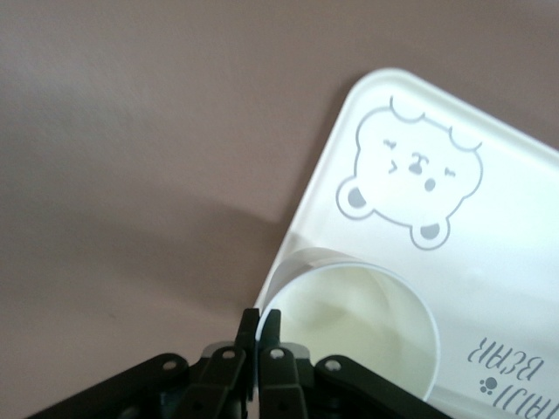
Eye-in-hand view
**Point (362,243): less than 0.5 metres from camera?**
yes

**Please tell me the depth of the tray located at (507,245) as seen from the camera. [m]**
0.261 metres

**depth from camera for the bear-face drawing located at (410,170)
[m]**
0.243 metres

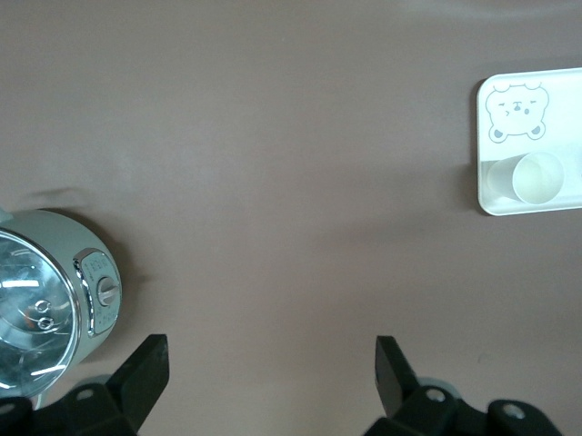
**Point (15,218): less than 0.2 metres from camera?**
no

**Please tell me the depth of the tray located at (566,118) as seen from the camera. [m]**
0.562 metres

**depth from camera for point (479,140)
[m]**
0.560 metres

